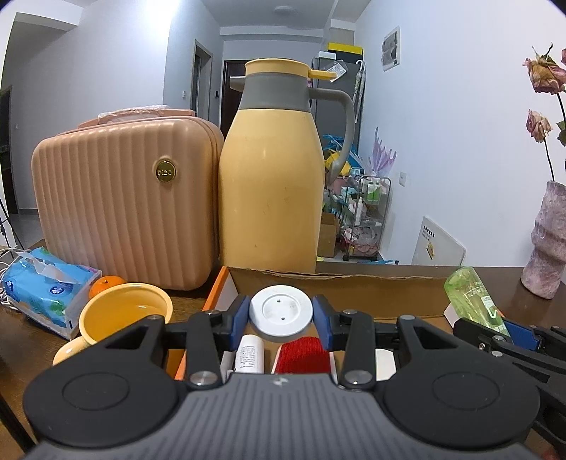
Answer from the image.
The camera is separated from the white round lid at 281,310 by 0.145 m.
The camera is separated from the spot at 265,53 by 3.587 m.
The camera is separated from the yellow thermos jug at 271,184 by 0.289 m.
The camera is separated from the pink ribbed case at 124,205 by 0.285 m.
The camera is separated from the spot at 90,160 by 0.258 m.
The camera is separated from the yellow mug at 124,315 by 0.234 m.
